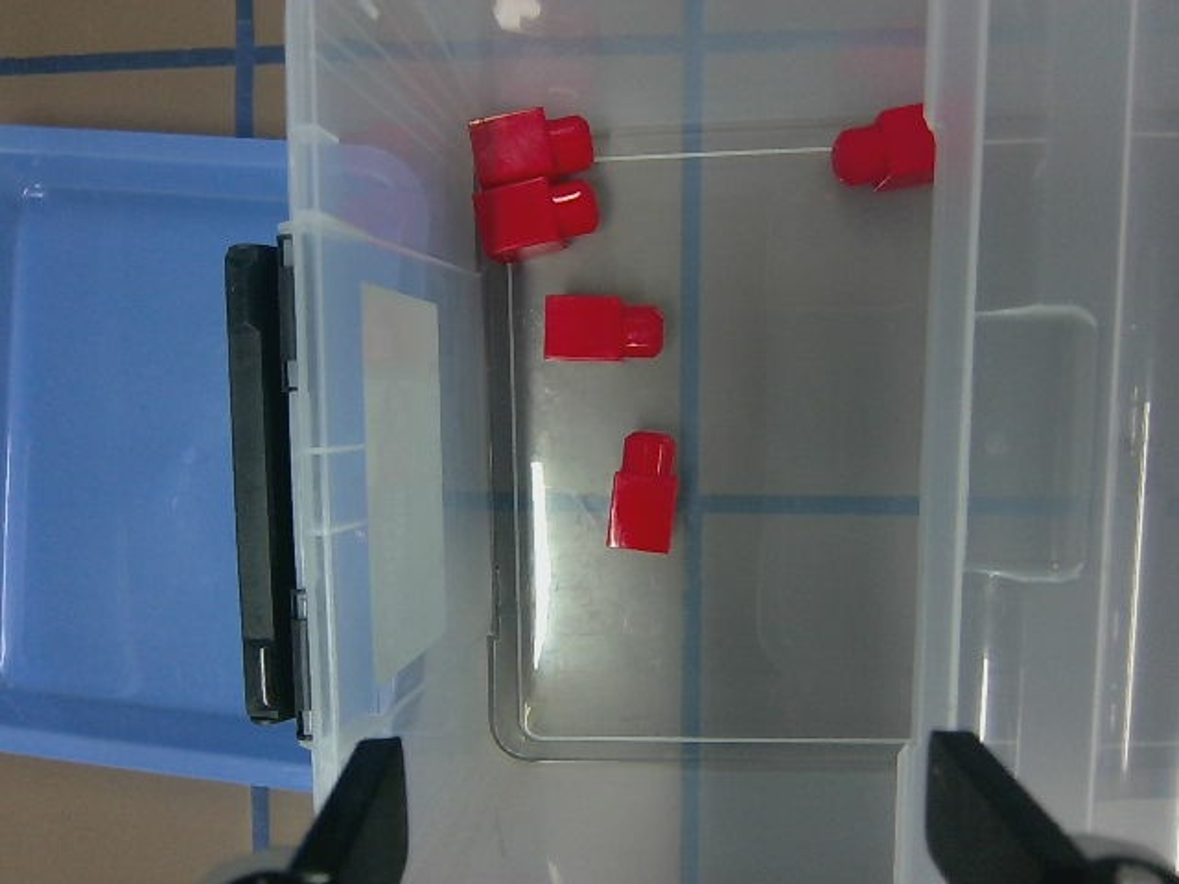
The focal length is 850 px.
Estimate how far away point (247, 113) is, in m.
0.46
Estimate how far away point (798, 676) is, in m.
0.45
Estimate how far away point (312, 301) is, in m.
0.29
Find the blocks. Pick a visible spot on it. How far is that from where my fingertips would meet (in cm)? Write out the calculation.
Where the fingertips would meet: at (660, 751), depth: about 16.0 cm
Blocks: at (605, 328), depth: about 41.0 cm
Ahead = object depth - fingertip depth = 41.0 - 16.0 = 25.0 cm
Right of the fingertips: about -0.7 cm
Down from the fingertips: about -11.4 cm
Distance = sqrt(ahead^2 + right^2 + down^2) = sqrt(25.0^2 + (-0.7)^2 + (-11.4)^2) = 27.5 cm
